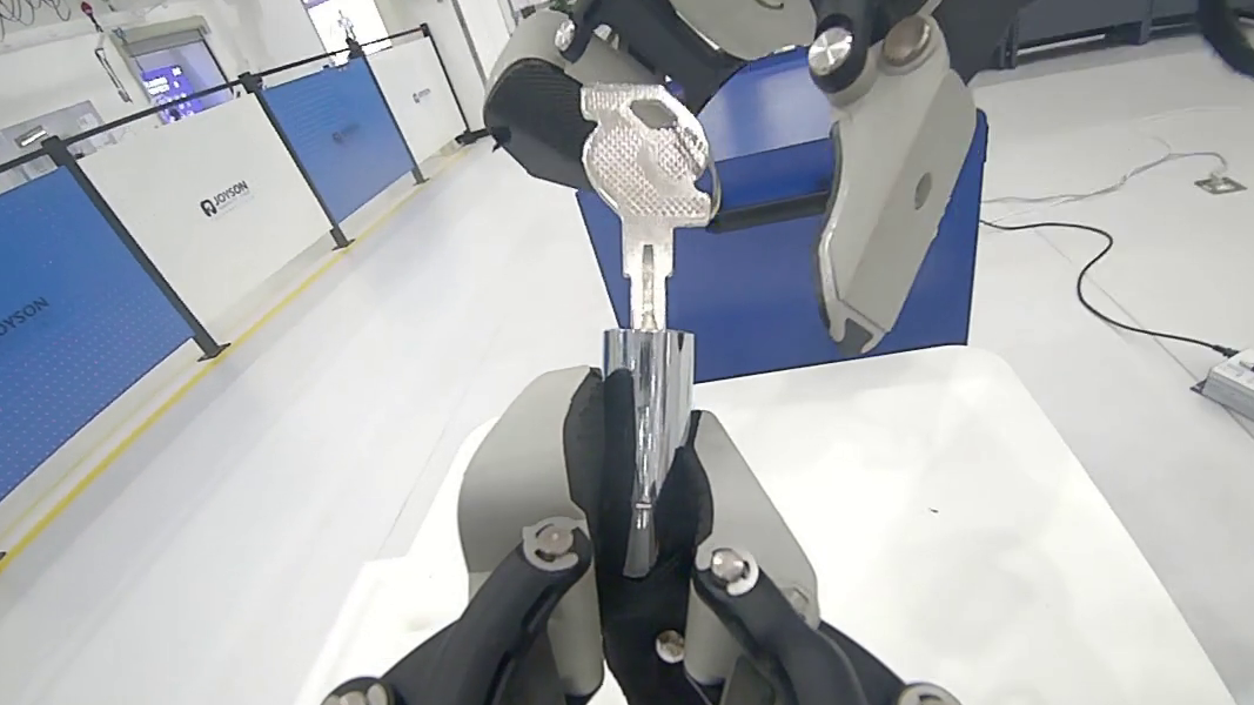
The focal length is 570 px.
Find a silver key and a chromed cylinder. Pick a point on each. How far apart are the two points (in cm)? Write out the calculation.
Silver key: pixel (648, 148), depth ≈ 11.1 cm
Chromed cylinder: pixel (658, 360), depth ≈ 11.1 cm
Difference in the image plane ≈ 4.2 cm
Depth difference = 11.1 - 11.1 = 0.0 cm
Distance = √(difference in the image plane² + depth difference²) = √(4.2² + 0.0²) = 4.2 cm
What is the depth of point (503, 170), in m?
4.530
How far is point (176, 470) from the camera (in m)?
2.115
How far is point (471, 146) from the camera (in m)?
5.669
